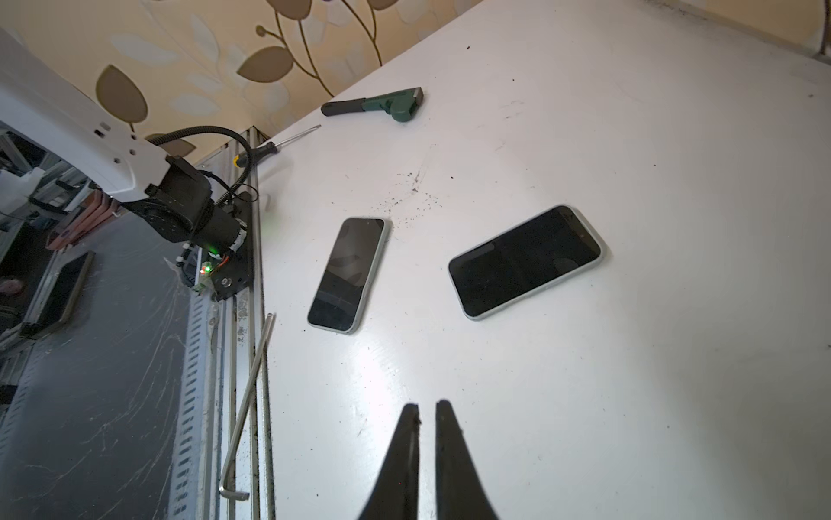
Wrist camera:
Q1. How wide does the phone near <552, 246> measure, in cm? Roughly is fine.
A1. roughly 7 cm

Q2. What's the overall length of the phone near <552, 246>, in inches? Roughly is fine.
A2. Somewhere around 6 in.

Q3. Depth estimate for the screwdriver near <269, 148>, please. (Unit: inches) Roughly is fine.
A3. About 23 in.

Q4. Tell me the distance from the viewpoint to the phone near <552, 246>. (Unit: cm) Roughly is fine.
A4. 30 cm, roughly.

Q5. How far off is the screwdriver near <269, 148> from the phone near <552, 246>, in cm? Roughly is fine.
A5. Roughly 55 cm in a straight line.

